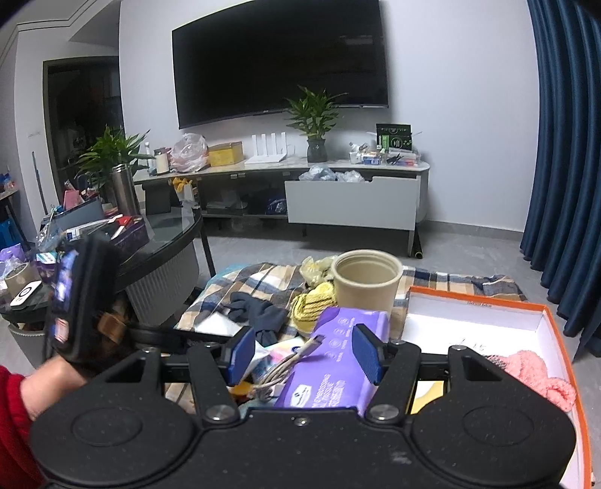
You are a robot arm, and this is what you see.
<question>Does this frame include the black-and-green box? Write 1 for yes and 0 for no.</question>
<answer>1</answer>
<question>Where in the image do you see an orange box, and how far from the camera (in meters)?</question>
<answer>(477, 305), 0.3 m</answer>
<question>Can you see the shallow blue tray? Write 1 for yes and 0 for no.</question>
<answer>0</answer>
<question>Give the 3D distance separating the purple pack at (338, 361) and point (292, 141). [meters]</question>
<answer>1.6</answer>
